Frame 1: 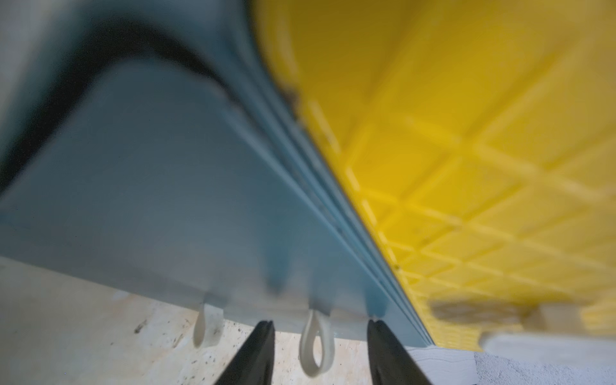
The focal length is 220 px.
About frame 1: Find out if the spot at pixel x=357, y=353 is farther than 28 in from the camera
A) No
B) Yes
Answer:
A
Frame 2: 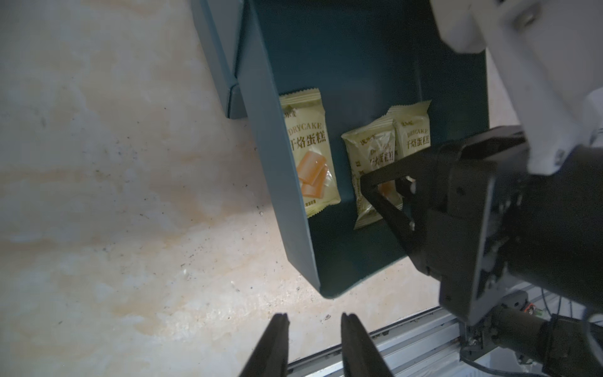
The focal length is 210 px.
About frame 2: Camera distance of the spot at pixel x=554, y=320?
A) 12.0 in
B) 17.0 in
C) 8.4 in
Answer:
A
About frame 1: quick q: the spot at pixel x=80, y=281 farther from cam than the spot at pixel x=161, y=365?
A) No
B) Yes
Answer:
A
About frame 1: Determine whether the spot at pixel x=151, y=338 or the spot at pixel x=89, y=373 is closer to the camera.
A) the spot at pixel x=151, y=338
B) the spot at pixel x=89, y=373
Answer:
B
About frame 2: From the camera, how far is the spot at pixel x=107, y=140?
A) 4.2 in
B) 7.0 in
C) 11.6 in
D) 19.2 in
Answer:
B
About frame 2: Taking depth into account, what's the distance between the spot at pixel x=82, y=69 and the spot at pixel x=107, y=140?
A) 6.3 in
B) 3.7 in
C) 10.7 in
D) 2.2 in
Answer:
D
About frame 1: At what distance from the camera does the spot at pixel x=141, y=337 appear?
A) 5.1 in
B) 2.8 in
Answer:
A
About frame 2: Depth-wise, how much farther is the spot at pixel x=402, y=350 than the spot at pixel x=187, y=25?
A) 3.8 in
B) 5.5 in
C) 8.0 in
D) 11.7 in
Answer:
A
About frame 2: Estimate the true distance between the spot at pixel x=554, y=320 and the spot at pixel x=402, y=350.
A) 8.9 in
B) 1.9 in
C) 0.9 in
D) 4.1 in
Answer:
A
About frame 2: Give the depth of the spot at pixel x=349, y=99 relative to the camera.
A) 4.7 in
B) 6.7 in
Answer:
B
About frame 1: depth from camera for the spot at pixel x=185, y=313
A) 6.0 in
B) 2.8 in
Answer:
A
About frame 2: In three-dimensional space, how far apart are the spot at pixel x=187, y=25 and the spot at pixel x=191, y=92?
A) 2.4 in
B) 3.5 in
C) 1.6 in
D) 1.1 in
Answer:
A
